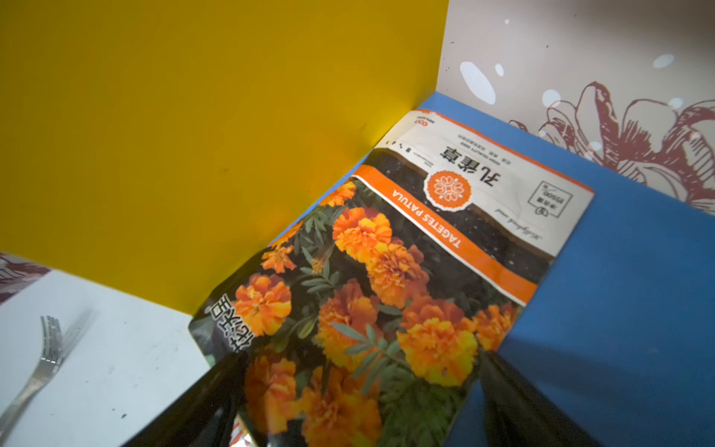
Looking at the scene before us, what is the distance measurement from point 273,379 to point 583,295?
13.1 centimetres

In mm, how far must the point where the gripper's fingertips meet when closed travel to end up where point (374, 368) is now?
6

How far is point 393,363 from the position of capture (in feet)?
0.319

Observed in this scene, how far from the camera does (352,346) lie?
0.330ft

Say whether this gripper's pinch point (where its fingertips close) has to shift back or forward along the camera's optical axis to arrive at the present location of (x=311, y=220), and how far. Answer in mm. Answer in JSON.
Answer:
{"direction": "forward", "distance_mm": 37}

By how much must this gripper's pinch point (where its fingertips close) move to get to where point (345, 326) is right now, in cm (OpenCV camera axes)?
(-0.6, -1.0, 0.9)

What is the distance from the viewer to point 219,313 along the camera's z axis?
11.1 centimetres

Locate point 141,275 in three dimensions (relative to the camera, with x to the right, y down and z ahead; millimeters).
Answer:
(-77, 18, 89)

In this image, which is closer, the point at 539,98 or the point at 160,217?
the point at 160,217

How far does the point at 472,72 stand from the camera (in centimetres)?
33.6

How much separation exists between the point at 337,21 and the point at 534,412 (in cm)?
13.3

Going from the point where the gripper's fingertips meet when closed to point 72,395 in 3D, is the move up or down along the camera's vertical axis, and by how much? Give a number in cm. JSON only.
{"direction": "down", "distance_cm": 10.7}

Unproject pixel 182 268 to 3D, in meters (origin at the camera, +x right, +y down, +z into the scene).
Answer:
(-0.070, 0.018, 0.100)

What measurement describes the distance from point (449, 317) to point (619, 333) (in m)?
0.065

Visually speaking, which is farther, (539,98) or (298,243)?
(539,98)

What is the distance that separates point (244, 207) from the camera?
0.106 meters

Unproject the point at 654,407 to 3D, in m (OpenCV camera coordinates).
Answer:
(0.103, 0.061, 0.088)

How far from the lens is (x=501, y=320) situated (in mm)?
103

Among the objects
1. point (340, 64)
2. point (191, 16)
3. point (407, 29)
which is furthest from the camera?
point (407, 29)

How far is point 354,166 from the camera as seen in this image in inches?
5.97

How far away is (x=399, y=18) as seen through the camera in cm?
11.6

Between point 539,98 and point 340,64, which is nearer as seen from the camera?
point 340,64

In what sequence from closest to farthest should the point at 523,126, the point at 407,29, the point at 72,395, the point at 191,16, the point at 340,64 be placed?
1. the point at 191,16
2. the point at 340,64
3. the point at 407,29
4. the point at 72,395
5. the point at 523,126

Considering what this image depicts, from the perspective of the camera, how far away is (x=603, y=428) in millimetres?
86

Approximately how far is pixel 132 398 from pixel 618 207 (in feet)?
1.290

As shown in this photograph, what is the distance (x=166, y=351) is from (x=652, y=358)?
1.156 feet
